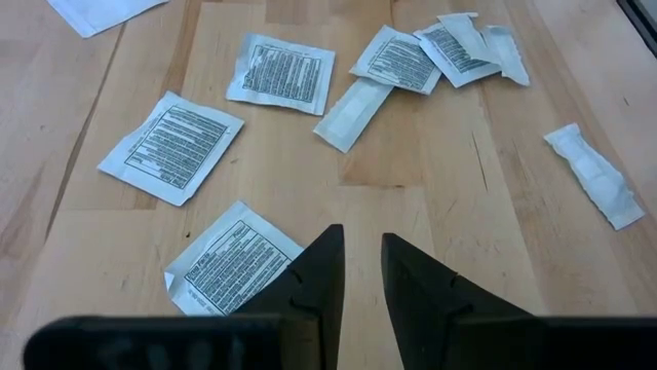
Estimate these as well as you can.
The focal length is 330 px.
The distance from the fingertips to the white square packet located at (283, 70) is 129 millimetres.
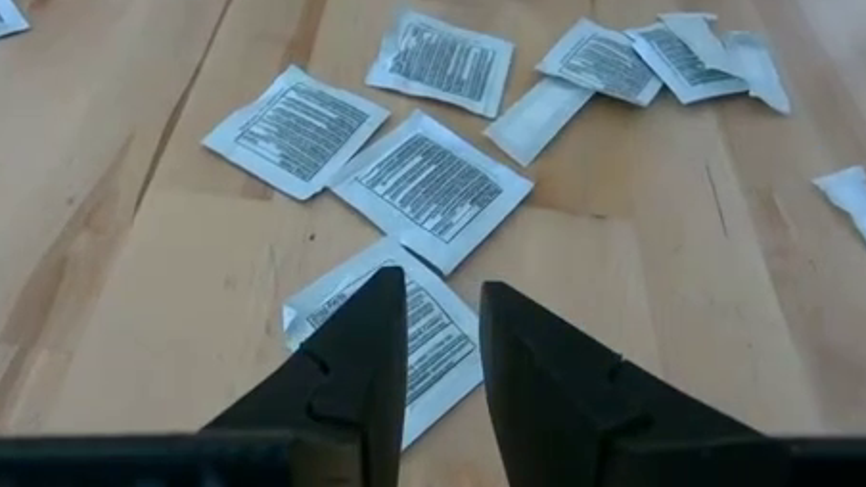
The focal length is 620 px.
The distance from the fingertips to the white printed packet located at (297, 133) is 140 millimetres.
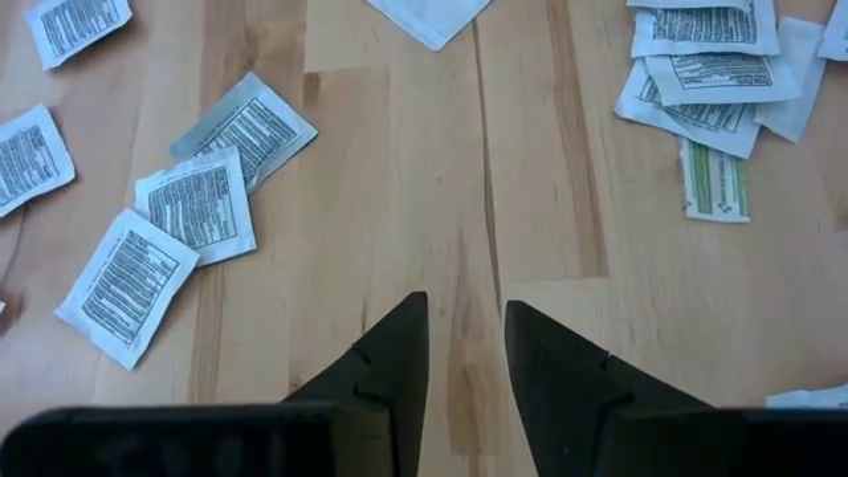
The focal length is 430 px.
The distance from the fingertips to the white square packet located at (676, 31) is 168 millimetres.
